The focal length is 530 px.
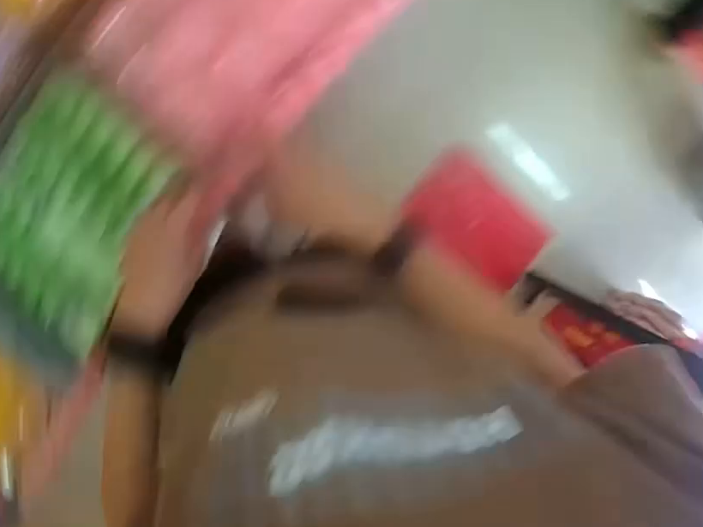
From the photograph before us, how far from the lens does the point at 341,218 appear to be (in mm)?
2246

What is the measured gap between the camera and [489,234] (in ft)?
4.990

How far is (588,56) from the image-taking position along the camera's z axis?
5.770ft

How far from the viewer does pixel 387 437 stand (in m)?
0.291

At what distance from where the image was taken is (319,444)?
0.944 feet

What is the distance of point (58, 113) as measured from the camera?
1.722ft

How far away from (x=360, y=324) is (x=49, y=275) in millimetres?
388

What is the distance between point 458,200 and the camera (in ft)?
4.555

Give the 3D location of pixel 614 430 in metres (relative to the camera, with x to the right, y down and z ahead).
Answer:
(0.148, 0.102, 0.267)

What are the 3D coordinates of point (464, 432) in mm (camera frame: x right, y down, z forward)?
(63, 100, 291)

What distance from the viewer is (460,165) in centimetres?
140.7

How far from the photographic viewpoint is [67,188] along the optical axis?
0.547 meters

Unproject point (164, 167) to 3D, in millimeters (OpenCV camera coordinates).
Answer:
(-216, -104, 566)
